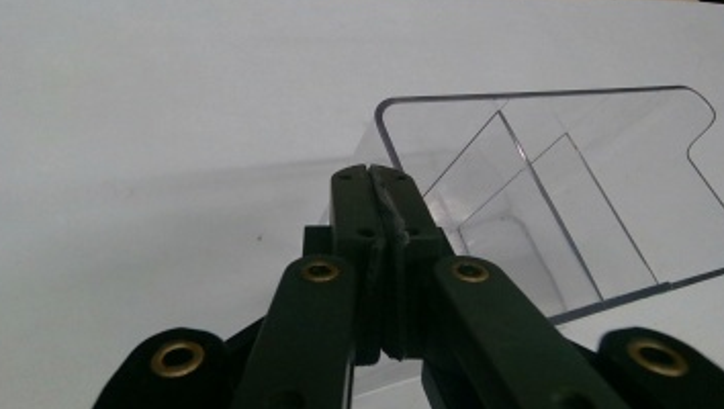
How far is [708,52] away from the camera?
1.332 feet

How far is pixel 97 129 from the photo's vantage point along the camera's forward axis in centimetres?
19.0

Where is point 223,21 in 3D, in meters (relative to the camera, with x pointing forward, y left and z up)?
(0.244, 0.078, 0.103)

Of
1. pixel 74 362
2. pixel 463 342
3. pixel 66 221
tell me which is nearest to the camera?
pixel 463 342

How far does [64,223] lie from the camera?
168 mm

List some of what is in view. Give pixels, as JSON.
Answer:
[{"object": "organizer", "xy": [569, 191]}]

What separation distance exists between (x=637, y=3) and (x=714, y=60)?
8.2cm

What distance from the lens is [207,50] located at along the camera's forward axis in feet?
0.759

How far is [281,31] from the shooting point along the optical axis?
10.01 inches

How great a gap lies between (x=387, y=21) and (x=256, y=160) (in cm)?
14.3

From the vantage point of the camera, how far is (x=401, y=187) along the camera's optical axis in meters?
0.109

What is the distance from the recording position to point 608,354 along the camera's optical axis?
62 mm

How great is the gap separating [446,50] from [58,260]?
24.8cm

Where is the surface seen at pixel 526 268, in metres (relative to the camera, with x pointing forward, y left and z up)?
(0.231, -0.083, -0.033)

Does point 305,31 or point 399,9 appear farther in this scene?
point 399,9

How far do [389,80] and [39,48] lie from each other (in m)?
0.180

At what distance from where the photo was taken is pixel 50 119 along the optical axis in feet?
0.609
